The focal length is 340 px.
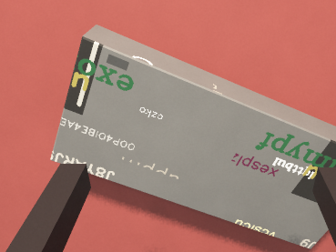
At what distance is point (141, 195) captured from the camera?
24.3cm

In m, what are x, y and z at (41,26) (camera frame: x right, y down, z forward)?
(-0.068, -0.053, 0.190)

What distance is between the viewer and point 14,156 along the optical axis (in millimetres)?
236

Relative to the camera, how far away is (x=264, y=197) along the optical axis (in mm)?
201

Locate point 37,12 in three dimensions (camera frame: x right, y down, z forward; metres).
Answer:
(-0.068, -0.060, 0.186)

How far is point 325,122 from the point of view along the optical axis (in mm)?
199

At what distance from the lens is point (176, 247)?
0.266 metres

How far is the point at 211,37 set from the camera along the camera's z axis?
7.19 inches

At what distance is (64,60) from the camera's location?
0.198 meters

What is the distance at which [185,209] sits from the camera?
0.806ft

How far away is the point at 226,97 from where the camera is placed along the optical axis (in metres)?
0.172
